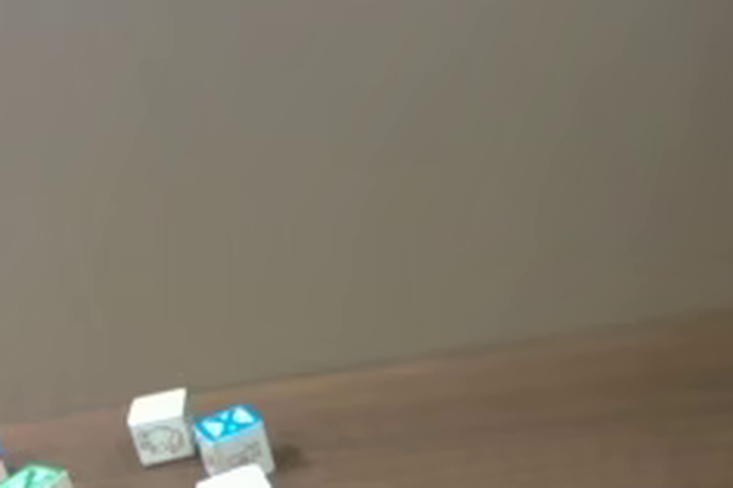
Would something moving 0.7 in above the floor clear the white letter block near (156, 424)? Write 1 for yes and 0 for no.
0
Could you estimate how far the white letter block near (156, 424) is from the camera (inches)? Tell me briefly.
It's 22 in away.
